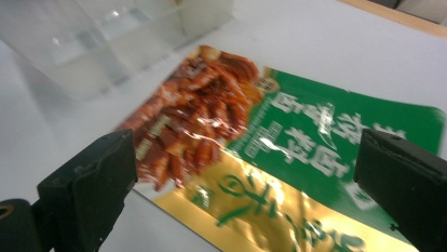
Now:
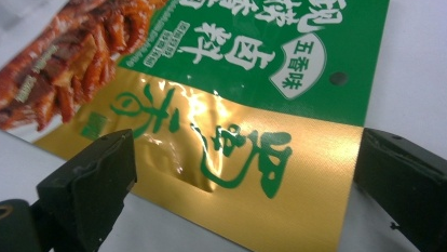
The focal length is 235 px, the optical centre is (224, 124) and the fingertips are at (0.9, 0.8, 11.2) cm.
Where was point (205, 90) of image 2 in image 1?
[295, 187]
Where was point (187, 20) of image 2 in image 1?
[278, 121]
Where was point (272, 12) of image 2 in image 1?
[346, 130]
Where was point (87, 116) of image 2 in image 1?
[198, 187]
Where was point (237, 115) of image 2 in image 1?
[321, 213]
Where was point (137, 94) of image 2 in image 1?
[241, 179]
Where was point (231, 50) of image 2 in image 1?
[315, 157]
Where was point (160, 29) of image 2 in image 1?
[257, 124]
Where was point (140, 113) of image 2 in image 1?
[244, 195]
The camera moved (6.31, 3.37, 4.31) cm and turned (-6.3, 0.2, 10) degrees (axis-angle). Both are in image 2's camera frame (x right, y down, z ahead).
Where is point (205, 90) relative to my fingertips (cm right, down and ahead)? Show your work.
Same point in image 1: (295, 187)
Lens distortion: small
Corrected for the turn = (295, 187) rotated by (6.3, -0.2, -10) degrees = (300, 147)
Disparity in x = 300 − 205 = 95 px
Pixels from centre = 300 − 224 = 76 px
Depth = (focal length × move right − pixels from centre × move ahead) ÷ disparity = (235 × 6.31 − 76 × 4.31) ÷ 95 = (1482.85 − 327.56) ÷ 95 = 1155.29 ÷ 95 = 12.2 cm
Right of the camera = (x − centre x) × depth ÷ focal length = (205 − 224) × 12.2 ÷ 235 = -1.0 cm
Down from the camera = (y − centre y) × depth ÷ focal length = (90 − 124) × 12.2 ÷ 235 = -1.8 cm
From the fingertips = (right, down, depth) − fingertips = (-1.0, -1.8, 12.2) − (0.9, 0.8, 11.2) = (-1.9, -2.6, 1.0) cm
Between the fingers? no
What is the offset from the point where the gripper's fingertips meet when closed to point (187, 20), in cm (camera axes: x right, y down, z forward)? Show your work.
Same point in image 1: (278, 121)
Lens distortion: small
Corrected for the turn = (278, 121) rotated by (6.3, -0.2, -10) degrees = (274, 86)
Disparity in x = 274 − 187 = 87 px
Pixels from centre = 274 − 224 = 50 px
Depth = (focal length × move right − pixels from centre × move ahead) ÷ disparity = (235 × 6.31 − 50 × 4.31) ÷ 87 = (1482.85 − 215.5) ÷ 87 = 1267.35 ÷ 87 = 14.6 cm
Right of the camera = (x − centre x) × depth ÷ focal length = (187 − 224) × 14.6 ÷ 235 = -2.3 cm
Down from the camera = (y − centre y) × depth ÷ focal length = (20 − 124) × 14.6 ÷ 235 = -6.5 cm
From the fingertips = (right, down, depth) − fingertips = (-2.3, -6.5, 14.6) − (0.9, 0.8, 11.2) = (-3.2, -7.3, 3.4) cm
Between the fingers? no
